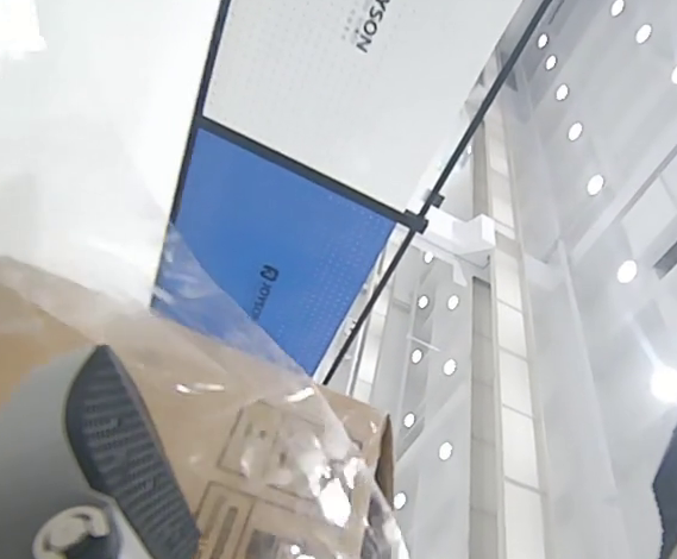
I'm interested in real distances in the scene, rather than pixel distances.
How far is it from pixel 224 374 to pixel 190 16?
0.677 ft

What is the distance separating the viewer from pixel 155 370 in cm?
21.1

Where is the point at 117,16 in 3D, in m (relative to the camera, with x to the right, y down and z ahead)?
(-0.087, -0.103, 0.247)

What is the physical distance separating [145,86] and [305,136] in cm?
221.0

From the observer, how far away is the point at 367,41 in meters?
2.225

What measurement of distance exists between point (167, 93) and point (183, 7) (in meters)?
0.047

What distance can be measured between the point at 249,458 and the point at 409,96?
225.7 centimetres

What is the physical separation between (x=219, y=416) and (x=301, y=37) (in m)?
2.267

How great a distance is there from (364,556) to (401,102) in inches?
89.64

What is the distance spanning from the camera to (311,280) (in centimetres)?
284.9

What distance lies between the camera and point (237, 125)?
2497 mm

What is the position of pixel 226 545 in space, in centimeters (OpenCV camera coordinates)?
(-3.5, 8.3, 17.2)

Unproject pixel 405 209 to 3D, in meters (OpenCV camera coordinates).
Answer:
(0.297, -0.303, 2.555)

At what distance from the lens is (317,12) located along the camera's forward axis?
2.208 meters

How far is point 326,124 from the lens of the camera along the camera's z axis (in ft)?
7.940

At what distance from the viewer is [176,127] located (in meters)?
0.380

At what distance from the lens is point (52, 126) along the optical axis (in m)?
0.235

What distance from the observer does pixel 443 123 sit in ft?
7.631
